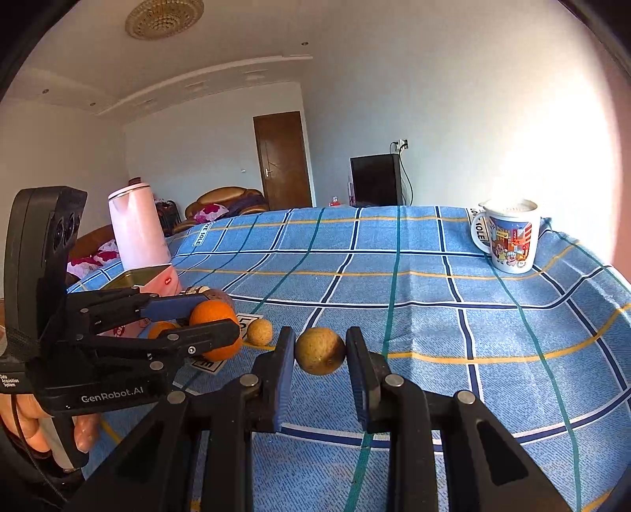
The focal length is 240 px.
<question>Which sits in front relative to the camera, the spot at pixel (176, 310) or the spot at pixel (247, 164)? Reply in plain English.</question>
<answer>Of the two, the spot at pixel (176, 310) and the spot at pixel (247, 164), the one nearest the camera is the spot at pixel (176, 310).</answer>
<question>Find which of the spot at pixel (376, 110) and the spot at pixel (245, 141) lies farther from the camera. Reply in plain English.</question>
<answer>Of the spot at pixel (376, 110) and the spot at pixel (245, 141), the camera is farther from the spot at pixel (245, 141).</answer>
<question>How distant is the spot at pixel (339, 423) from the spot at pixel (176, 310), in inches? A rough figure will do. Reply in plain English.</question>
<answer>Measured in 3D, the distance from the spot at pixel (176, 310) to the spot at pixel (339, 423) is 6 in.</answer>
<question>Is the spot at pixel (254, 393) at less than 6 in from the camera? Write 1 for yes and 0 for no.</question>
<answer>1</answer>
